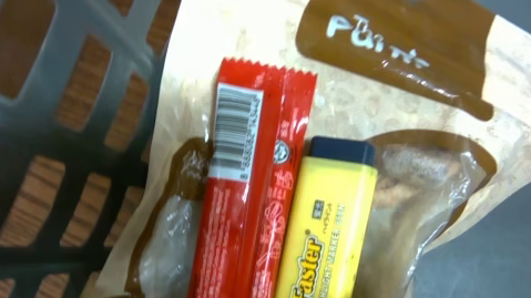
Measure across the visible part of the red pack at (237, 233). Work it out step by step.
True span ≈ 2.8 cm
Opposite edges: (200, 227), (282, 242)
Span in the image = √((282 − 200)² + (242 − 227)²) = 83 px
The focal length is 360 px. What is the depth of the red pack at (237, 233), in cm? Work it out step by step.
Distance = focal length × true span / span in the image = 360 × 2.8 / 83 = 12.1 cm
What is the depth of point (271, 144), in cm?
12.0
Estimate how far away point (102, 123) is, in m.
0.115
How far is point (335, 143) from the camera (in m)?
0.118
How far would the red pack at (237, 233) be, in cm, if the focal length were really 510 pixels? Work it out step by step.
Distance = focal length × true span / span in the image = 510 × 2.8 / 83 = 17.2 cm
